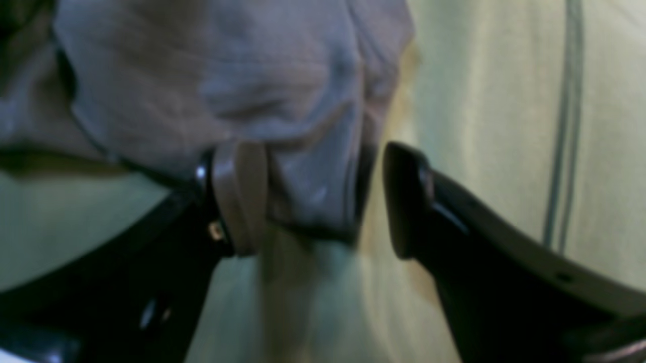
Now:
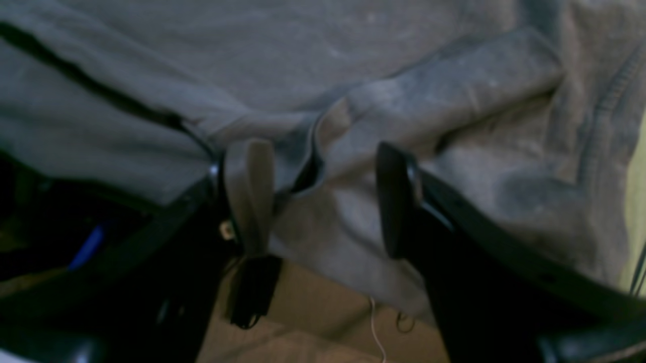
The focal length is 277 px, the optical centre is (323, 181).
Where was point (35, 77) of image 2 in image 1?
out of view
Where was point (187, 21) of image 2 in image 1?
out of view
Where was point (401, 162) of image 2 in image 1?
on the gripper
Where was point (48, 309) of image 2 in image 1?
on the gripper
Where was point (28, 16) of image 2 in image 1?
out of view
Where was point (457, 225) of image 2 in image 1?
on the gripper
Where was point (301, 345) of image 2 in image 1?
out of view
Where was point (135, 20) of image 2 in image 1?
out of view
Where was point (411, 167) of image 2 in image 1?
on the gripper
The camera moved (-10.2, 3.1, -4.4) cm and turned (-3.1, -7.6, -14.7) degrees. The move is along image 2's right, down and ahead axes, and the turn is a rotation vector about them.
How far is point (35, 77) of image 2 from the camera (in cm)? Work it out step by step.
Same point in image 1: out of view, so can't triangulate
Depth ≈ 16.5 cm
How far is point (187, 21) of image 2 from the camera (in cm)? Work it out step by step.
Same point in image 1: out of view, so can't triangulate
Depth ≈ 16.4 cm
